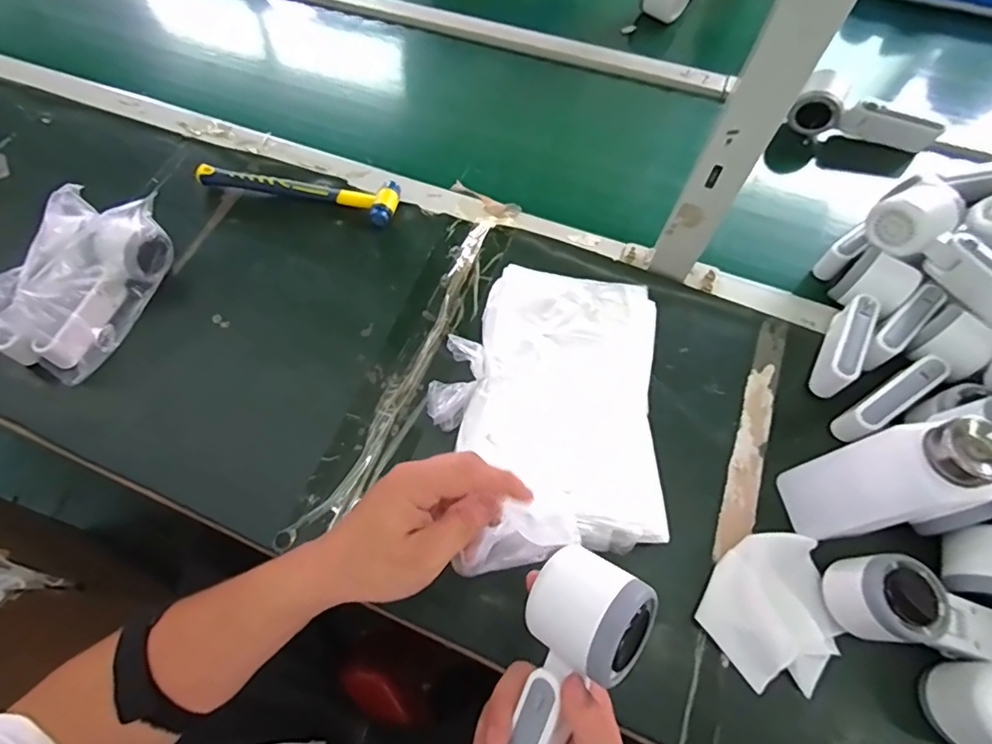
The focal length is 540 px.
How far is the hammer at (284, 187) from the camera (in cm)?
63.8
